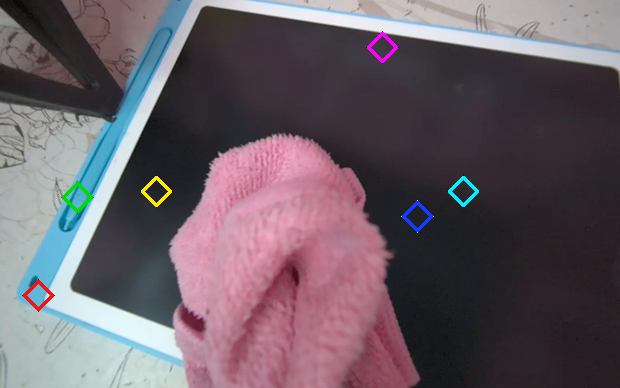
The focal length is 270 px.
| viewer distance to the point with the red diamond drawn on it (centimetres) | 12 |
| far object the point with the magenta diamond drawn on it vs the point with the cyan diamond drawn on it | point with the magenta diamond drawn on it |
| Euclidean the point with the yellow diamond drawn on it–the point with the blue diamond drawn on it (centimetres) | 13 |
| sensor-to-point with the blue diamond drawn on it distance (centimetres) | 13 |
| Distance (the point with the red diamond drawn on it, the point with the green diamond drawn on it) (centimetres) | 4 |
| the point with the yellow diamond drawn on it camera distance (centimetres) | 13 |
